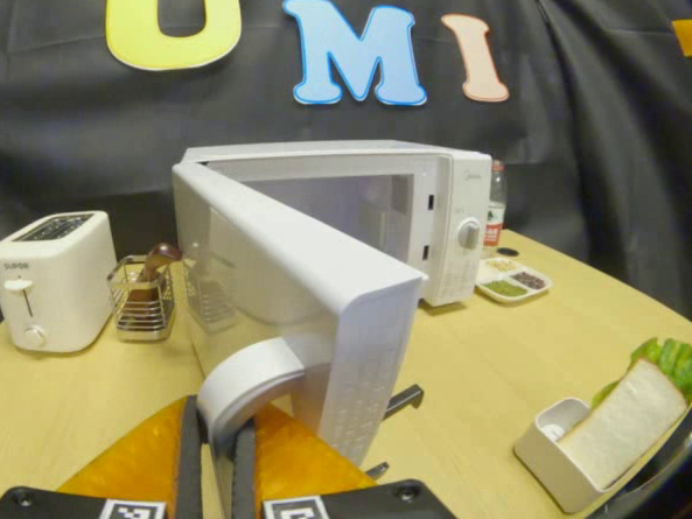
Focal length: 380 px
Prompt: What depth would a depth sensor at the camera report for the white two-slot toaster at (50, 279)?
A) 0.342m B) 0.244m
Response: A

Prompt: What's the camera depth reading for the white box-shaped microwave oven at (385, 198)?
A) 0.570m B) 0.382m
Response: A

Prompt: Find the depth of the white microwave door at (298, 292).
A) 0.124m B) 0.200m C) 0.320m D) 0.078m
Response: A

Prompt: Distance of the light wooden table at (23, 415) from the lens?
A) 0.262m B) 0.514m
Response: A

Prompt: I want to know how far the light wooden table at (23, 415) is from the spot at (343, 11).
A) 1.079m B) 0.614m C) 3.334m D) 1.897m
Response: A

